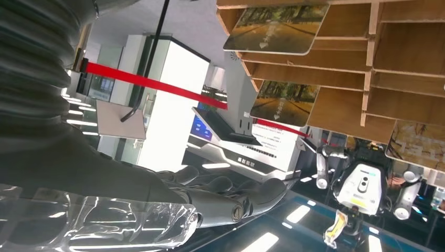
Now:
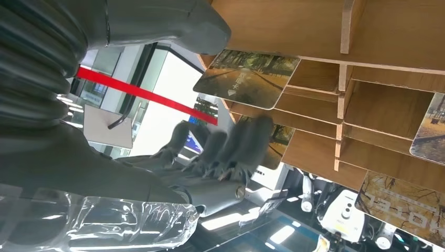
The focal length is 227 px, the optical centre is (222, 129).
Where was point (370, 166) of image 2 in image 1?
[398, 115]
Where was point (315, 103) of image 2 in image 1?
[341, 55]
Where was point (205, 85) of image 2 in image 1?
[235, 42]
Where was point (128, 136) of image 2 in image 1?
[140, 128]
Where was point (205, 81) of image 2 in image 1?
[234, 39]
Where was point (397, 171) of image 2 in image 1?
[428, 117]
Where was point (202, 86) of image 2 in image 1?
[232, 44]
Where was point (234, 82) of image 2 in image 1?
[264, 35]
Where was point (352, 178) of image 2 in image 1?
[379, 132]
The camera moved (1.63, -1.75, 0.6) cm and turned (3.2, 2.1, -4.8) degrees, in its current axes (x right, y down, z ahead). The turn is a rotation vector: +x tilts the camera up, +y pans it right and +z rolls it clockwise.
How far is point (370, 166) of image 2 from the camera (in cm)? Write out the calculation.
In image 1: (398, 115)
Lens distortion: small
Without the rotation = (398, 115) rotated by (-3.2, -2.1, 4.8) degrees = (385, 142)
Parallax in y = 142 - 166 = -24 px
Pixels from centre = 142 - 129 = 13 px
Depth = (focal length × move down - pixels from centre × move ahead) / parallax = (227 × (-1.75) - 13 × 0.6) / (-24) = (-397.25 - 7.8) / (-24) = -405.05 / (-24) = 16.9 cm
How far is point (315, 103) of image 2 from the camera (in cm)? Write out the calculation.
In image 1: (341, 55)
Lens distortion: small
Without the rotation = (341, 55) rotated by (-3.2, -2.1, 4.8) degrees = (334, 79)
Parallax in y = 79 - 103 = -24 px
Pixels from centre = 79 - 129 = -50 px
Depth = (focal length × move down - pixels from centre × move ahead) / parallax = (227 × (-1.75) - (-50) × 0.6) / (-24) = (-397.25 - (-30)) / (-24) = -367.25 / (-24) = 15.3 cm
